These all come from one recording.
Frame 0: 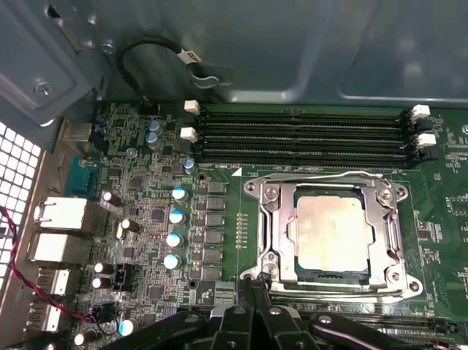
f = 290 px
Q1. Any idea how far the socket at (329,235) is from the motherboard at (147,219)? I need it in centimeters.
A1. 11.2 cm

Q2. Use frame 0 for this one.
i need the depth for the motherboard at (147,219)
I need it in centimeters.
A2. 18.4 cm

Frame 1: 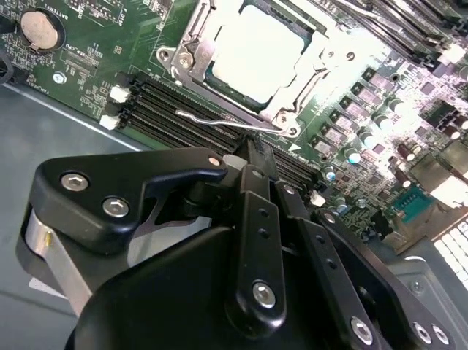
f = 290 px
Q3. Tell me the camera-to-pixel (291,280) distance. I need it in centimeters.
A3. 8.4 cm

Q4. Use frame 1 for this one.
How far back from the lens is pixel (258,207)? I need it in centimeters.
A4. 9.6 cm

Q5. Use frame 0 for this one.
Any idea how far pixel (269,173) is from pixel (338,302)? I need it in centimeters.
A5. 8.7 cm

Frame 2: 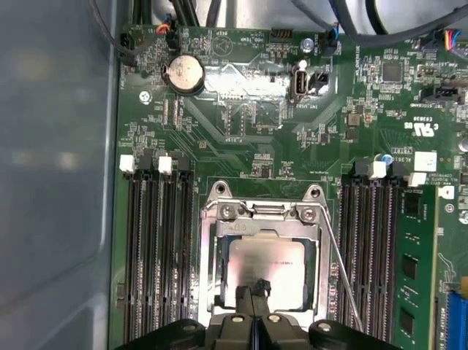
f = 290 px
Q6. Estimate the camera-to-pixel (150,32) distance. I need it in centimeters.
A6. 17.2 cm

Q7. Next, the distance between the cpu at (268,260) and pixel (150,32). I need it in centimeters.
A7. 15.1 cm

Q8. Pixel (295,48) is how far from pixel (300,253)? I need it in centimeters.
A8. 12.1 cm

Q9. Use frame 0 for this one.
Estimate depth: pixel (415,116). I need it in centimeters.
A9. 18.5 cm

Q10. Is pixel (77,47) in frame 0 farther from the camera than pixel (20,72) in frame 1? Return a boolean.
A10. False

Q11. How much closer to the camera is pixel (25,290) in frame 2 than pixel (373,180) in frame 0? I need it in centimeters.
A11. 8.1 cm

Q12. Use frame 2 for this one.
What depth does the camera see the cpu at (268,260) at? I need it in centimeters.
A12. 16.4 cm

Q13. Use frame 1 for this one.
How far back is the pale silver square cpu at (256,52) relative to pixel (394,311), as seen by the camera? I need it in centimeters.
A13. 7.8 cm

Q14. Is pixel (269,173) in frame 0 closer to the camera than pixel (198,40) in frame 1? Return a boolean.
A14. False

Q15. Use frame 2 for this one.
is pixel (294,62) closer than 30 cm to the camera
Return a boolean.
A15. True

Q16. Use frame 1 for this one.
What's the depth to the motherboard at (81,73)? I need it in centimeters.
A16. 18.2 cm

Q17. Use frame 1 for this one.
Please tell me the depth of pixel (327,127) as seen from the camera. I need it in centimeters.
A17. 19.2 cm

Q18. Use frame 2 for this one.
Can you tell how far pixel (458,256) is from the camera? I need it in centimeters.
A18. 17.3 cm

